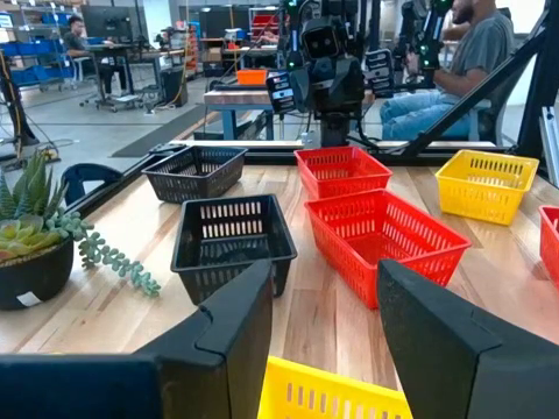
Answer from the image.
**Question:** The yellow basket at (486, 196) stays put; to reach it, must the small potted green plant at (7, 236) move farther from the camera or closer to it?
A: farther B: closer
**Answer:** A

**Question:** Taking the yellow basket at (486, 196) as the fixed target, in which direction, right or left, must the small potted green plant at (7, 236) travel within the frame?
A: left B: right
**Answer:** B

